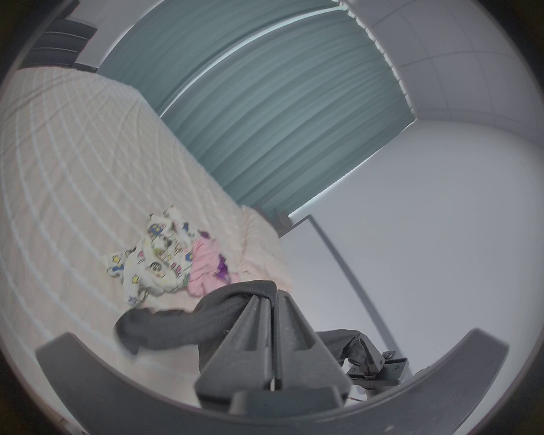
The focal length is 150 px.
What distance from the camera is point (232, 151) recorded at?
1393mm

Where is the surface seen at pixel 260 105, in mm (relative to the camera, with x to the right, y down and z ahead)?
(-108, -1093, 1212)

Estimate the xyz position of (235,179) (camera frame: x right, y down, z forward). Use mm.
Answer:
(-390, -411, 1526)

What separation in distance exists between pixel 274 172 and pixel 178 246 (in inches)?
51.76

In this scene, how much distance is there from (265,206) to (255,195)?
185mm

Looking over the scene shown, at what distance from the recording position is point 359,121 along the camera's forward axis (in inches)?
52.21

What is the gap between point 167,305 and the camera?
0.313 metres

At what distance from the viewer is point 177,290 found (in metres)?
0.374

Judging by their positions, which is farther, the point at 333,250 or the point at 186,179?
the point at 333,250

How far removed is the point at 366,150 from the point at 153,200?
2045mm

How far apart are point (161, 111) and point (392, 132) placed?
106.99 inches

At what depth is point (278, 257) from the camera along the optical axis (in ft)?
3.285

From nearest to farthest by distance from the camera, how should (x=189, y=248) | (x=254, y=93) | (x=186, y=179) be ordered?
1. (x=189, y=248)
2. (x=186, y=179)
3. (x=254, y=93)

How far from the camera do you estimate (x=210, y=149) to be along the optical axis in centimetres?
135.5

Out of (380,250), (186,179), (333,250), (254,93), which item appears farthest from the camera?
(254,93)

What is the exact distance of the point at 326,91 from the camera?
1.171 meters

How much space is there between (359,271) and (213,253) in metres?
0.753

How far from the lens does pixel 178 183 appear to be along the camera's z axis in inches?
27.62

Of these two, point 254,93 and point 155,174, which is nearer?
point 155,174

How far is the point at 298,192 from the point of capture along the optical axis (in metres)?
1.670

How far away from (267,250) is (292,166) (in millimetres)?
996

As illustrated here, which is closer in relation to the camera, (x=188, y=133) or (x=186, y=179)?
(x=186, y=179)

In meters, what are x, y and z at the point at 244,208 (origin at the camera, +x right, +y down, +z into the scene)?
(-0.246, -0.082, 1.309)
